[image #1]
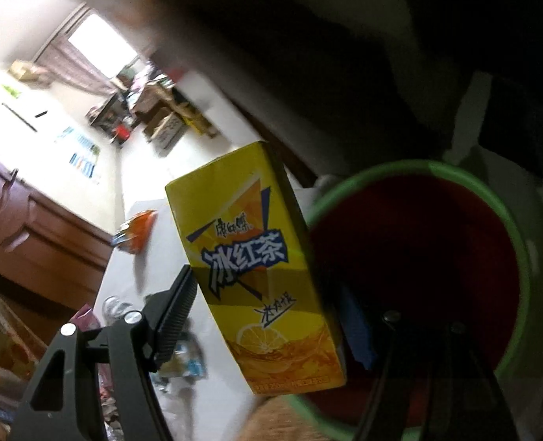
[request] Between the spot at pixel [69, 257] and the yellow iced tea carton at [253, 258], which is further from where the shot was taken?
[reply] the spot at pixel [69, 257]
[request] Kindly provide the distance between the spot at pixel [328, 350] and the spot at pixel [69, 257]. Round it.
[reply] approximately 1.1 m
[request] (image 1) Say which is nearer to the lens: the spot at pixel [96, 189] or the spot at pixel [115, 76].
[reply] the spot at pixel [96, 189]
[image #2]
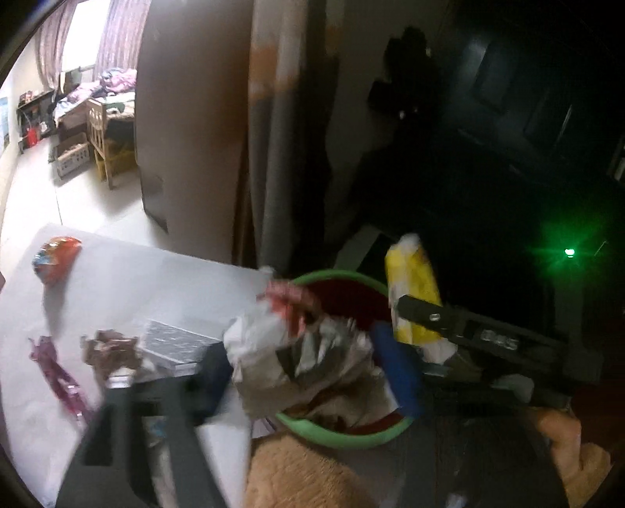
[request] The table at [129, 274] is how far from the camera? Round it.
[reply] approximately 0.3 m
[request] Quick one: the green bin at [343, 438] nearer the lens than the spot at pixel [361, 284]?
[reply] yes
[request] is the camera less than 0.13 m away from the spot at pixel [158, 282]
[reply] no
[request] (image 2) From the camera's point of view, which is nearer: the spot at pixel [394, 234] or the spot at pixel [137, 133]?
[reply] the spot at pixel [137, 133]
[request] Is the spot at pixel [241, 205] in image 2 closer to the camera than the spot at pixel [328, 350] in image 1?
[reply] no
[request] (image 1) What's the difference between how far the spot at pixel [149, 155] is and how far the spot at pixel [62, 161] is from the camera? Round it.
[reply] approximately 0.7 m
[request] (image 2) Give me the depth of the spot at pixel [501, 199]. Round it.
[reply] approximately 0.9 m
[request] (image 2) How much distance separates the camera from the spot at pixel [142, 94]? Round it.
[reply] approximately 0.5 m
